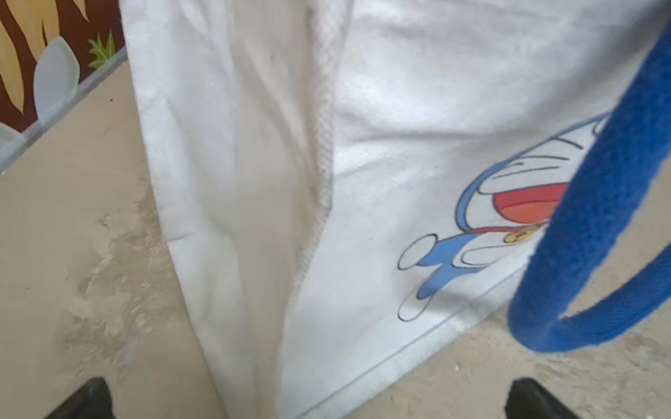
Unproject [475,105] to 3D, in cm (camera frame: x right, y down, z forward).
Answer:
(3.2, -2.3, 9.3)

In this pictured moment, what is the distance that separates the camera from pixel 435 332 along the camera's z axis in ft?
0.854

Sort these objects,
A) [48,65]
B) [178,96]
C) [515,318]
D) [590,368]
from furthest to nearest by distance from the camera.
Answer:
[48,65], [590,368], [178,96], [515,318]

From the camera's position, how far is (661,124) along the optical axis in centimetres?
8.3

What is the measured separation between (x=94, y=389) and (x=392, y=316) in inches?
5.58

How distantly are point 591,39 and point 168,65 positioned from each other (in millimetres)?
165

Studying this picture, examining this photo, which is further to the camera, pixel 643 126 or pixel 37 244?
pixel 37 244

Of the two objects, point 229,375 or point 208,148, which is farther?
point 229,375

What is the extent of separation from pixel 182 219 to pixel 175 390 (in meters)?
0.088

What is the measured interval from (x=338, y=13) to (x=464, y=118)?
0.144ft

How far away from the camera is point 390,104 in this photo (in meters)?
0.085

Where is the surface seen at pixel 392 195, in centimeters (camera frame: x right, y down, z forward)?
(1.6, -0.4, 11.8)

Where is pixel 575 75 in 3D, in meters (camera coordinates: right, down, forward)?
(0.054, -0.029, 0.093)

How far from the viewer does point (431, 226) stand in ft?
0.486

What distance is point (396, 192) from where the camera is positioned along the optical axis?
0.117 meters

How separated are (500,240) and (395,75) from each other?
14.3 cm

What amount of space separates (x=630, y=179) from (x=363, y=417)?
0.601 feet

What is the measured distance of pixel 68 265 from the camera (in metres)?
0.250

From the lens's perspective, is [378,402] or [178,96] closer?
[178,96]

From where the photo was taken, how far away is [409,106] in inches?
3.43

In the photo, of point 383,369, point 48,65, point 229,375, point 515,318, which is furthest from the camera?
point 48,65

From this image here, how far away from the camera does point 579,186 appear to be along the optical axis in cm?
9.8

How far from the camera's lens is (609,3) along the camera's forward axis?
78mm
